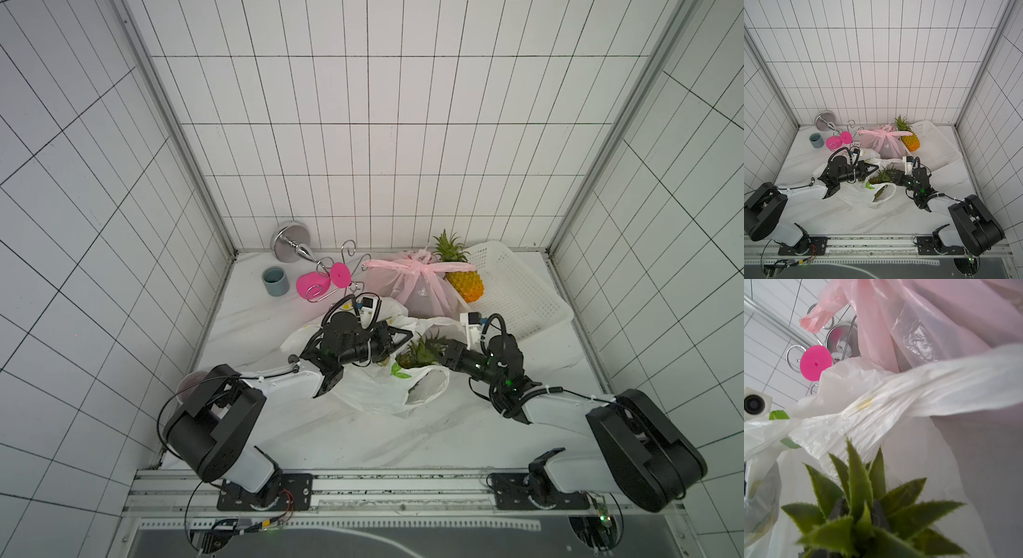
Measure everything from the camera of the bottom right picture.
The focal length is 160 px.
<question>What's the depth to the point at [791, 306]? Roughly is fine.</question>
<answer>It's about 56 cm away.</answer>
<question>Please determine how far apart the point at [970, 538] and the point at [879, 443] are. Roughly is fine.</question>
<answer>That's roughly 14 cm.</answer>
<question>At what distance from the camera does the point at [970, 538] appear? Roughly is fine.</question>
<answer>16 cm, roughly.</answer>
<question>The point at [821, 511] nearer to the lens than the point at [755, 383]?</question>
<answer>yes</answer>
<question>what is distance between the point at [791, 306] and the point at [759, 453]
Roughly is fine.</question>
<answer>It's about 70 cm.</answer>
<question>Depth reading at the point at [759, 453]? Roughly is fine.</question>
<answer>The point at [759, 453] sits about 10 cm away.</answer>
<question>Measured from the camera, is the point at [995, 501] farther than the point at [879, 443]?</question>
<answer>yes</answer>
